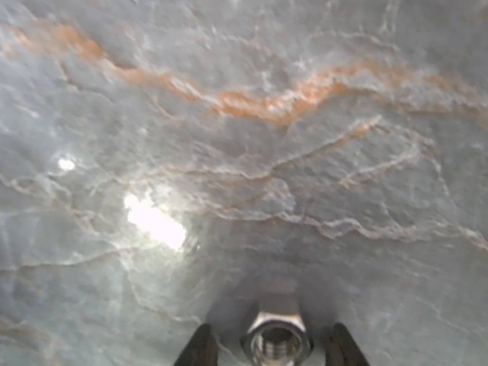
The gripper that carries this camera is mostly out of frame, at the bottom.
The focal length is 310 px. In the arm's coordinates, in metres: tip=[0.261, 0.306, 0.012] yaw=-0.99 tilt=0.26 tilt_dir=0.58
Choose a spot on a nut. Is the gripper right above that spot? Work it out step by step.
Nut: at (276, 343)
Spot straight below the gripper: (269, 346)
Error right in the image: about 0.002 m
Error up in the image: about 0.002 m
Image right, in the arm's axes = (cos(yaw), sin(yaw)) = (cos(-0.99), sin(-0.99)) = (0.549, -0.836)
Image up, in the arm's axes = (-sin(yaw), cos(yaw)) = (0.836, 0.549)
Move = error right * image right + error up * image up = 0.002 * (0.549, -0.836) + 0.002 * (0.836, 0.549) = (0.003, -0.001) m
New position = tip + move = (0.261, 0.306) + (0.003, -0.001) = (0.264, 0.305) m
Distance to move = sqrt(0.003^2 + (-0.001)^2) = 0.003 m
Lined up (within 0.02 m)? 0.003 < 0.02, so yes
